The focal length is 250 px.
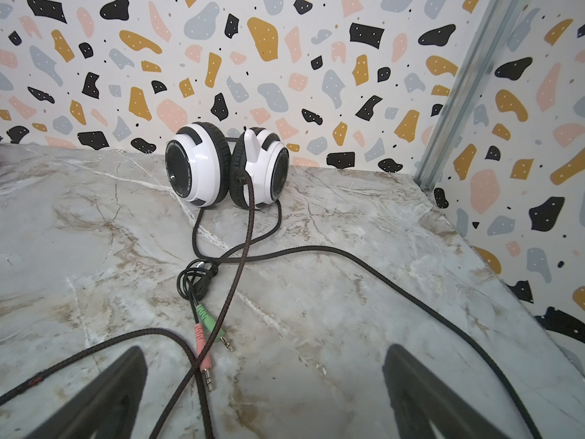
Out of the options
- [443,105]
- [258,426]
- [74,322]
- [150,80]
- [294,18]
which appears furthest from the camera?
[443,105]

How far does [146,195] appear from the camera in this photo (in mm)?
337

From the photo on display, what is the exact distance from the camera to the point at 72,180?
342mm

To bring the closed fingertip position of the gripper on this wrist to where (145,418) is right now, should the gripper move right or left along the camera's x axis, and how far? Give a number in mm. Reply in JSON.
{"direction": "left", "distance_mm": 84}

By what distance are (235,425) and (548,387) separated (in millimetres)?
241

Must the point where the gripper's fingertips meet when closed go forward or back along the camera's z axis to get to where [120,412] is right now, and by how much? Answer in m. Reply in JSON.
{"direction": "back", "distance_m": 0.019}

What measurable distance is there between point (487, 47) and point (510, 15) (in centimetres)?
3.6

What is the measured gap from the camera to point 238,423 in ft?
0.524

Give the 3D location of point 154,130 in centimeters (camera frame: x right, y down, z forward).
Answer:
(-27.2, -16.3, 45.3)

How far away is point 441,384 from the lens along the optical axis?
78mm

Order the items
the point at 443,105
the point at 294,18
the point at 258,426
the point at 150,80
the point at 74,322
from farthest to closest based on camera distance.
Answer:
the point at 443,105
the point at 150,80
the point at 294,18
the point at 74,322
the point at 258,426

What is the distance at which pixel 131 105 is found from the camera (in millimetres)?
425

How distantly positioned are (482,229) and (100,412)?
487mm

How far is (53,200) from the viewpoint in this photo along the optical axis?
299 mm

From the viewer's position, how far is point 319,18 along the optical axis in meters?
0.381

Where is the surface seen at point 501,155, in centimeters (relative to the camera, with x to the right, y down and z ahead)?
(29.7, -8.7, 39.0)

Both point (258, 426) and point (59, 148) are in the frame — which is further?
point (59, 148)

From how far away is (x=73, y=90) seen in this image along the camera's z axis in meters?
0.402

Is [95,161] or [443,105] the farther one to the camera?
[443,105]

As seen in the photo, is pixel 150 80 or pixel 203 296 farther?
pixel 150 80

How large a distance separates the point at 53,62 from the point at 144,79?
6.05 inches

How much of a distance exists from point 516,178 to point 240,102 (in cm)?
42.7

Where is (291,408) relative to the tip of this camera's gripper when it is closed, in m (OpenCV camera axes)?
(0.010, 0.072, 0.078)

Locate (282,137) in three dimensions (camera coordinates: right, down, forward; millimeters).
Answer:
(-23, -149, 477)

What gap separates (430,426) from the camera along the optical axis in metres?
0.083

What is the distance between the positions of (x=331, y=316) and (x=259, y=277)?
7.8cm

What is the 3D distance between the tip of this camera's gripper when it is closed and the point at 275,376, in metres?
0.110
